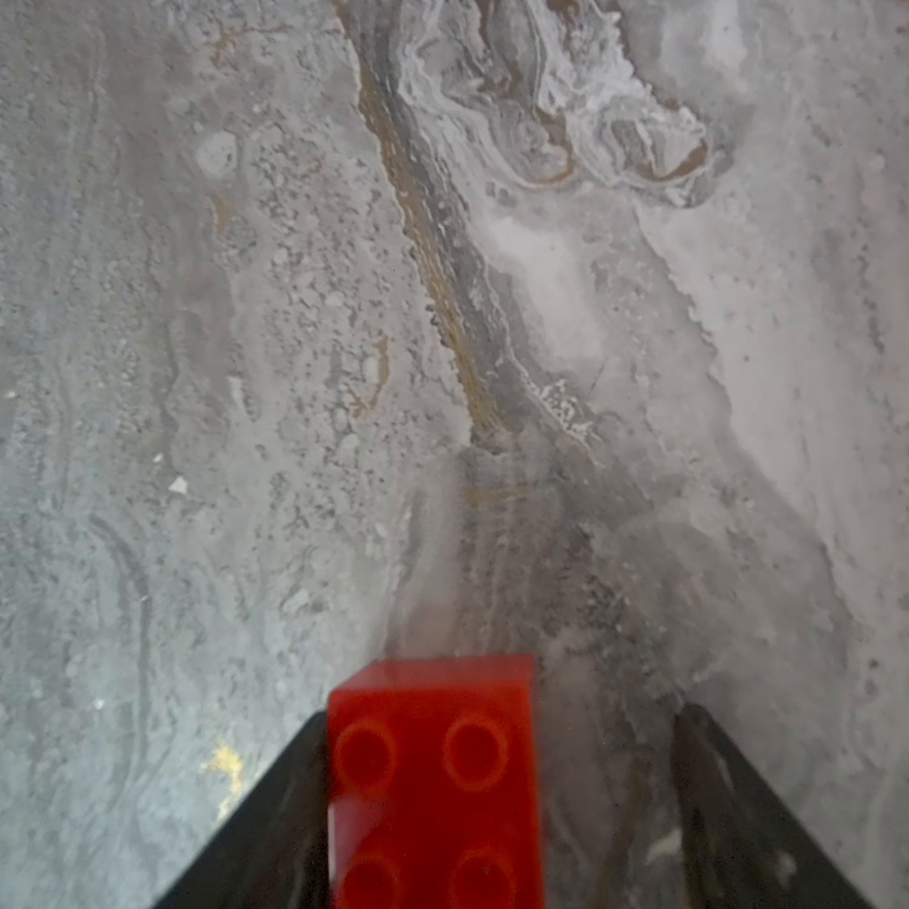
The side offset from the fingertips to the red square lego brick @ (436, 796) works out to 0.4 inches to the left.
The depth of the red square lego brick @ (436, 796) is 3.1 inches.
